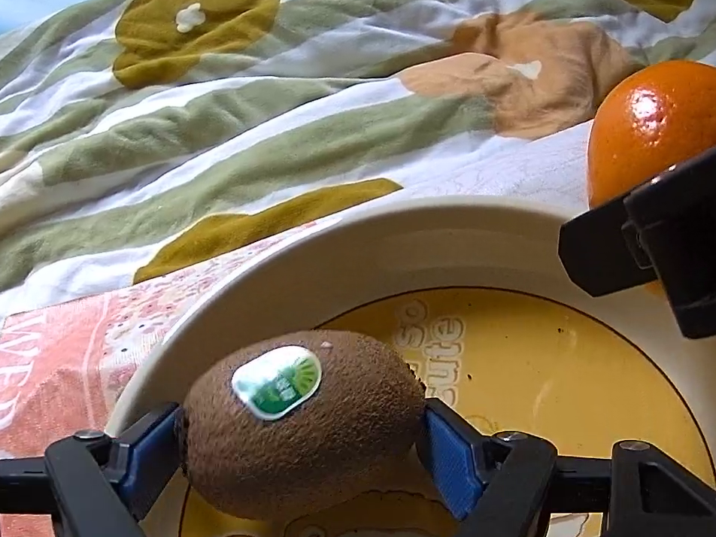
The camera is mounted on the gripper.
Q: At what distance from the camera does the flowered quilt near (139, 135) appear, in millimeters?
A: ~620 millimeters
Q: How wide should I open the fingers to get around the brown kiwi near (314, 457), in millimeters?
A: ~43 millimeters
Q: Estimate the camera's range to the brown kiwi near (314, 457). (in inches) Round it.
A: ~5 inches
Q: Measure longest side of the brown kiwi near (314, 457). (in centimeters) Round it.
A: ~6 centimeters
